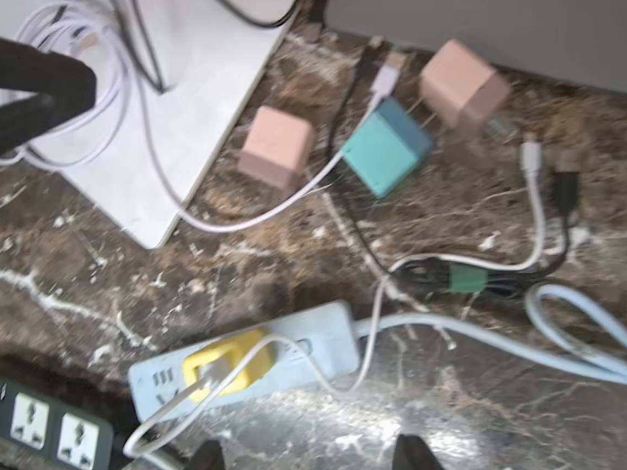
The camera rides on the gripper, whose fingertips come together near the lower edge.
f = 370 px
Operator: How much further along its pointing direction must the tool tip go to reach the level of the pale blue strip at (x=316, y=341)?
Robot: 5.1 in
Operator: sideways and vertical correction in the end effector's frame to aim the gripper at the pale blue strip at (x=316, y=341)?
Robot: 0.1 in to the right / 2.8 in down
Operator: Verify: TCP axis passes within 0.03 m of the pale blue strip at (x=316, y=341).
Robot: nope
